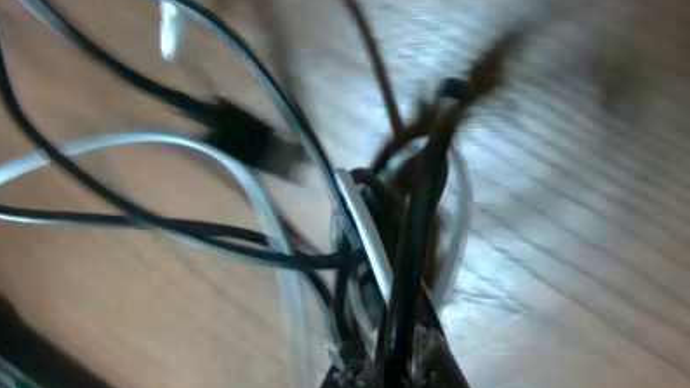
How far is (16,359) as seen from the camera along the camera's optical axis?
330mm

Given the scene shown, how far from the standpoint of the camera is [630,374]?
0.160 meters

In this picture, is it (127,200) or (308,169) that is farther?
(127,200)

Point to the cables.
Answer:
(106, 159)

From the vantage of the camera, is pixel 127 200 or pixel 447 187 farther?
pixel 127 200

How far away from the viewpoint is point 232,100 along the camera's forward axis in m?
0.184

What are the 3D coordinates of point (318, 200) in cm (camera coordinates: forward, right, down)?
(18.6, -0.8, 0.2)

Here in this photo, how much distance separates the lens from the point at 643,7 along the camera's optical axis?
0.117m

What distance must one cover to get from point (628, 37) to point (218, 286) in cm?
17.6

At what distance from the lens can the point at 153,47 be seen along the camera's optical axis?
0.190 m

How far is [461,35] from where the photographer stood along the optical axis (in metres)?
0.139

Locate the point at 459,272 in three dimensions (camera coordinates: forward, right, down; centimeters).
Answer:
(17.3, 3.6, 2.4)

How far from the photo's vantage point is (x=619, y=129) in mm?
131

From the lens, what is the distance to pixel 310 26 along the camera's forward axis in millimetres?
159

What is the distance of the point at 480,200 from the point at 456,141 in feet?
0.061

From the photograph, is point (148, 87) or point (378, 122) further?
point (148, 87)

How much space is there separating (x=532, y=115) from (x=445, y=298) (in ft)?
0.224

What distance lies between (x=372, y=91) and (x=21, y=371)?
0.284 m
